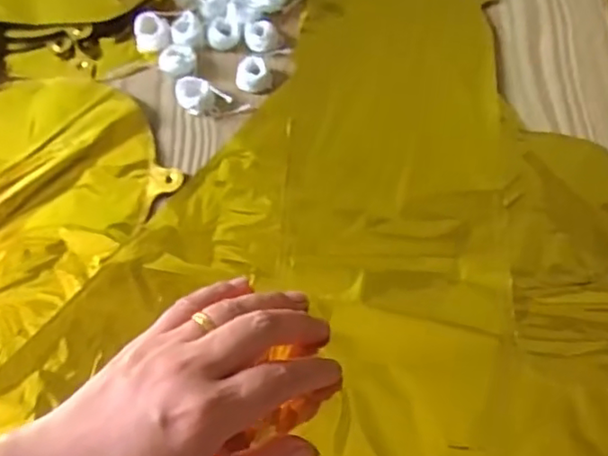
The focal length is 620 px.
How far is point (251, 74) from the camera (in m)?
0.374
